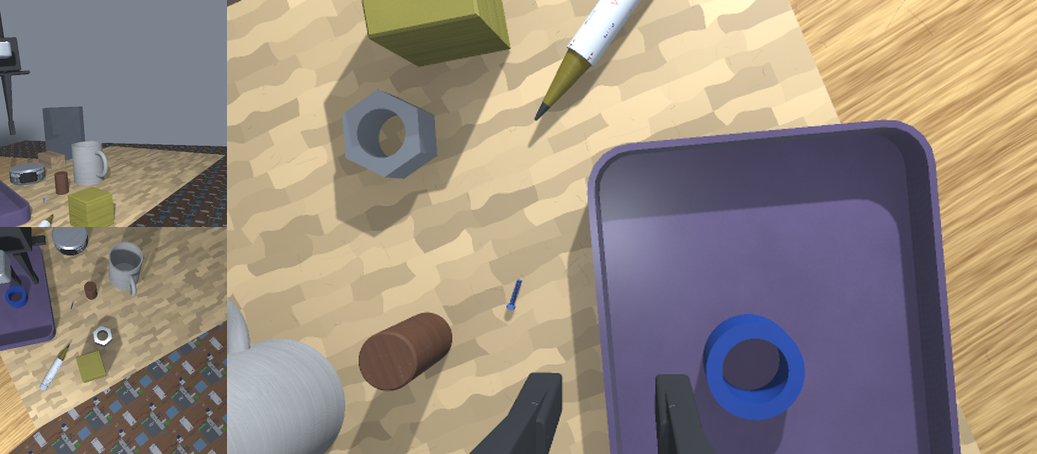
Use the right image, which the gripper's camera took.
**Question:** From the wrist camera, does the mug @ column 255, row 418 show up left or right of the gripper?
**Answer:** left

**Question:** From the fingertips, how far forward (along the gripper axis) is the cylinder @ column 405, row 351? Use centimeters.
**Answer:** approx. 10.1 centimeters

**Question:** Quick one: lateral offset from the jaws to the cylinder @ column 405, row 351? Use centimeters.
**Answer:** 9.9 centimeters left

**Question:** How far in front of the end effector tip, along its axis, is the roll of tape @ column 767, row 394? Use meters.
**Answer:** approx. 0.121 meters

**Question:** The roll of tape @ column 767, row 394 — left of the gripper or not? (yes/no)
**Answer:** no

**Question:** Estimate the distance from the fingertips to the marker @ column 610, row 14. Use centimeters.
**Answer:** approx. 19.1 centimeters

